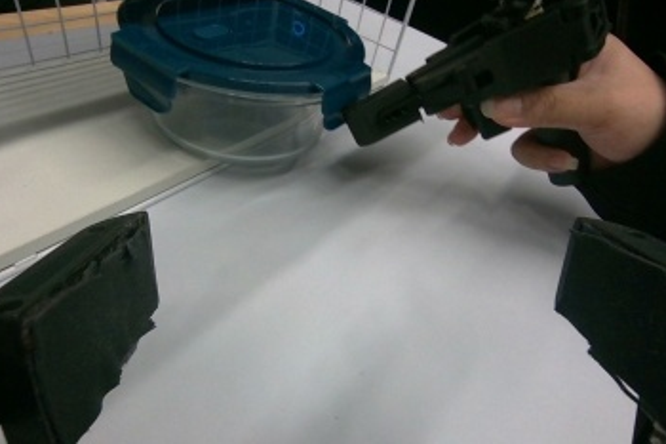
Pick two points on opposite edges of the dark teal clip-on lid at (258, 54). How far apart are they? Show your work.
Real size ≈ 14.4 cm
Edge pixels: (113, 40), (365, 65)
Apparent size = √((365 - 113)² + (65 - 40)²) = 253 px
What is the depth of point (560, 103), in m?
0.217
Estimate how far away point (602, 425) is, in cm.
19.7
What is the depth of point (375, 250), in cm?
25.3
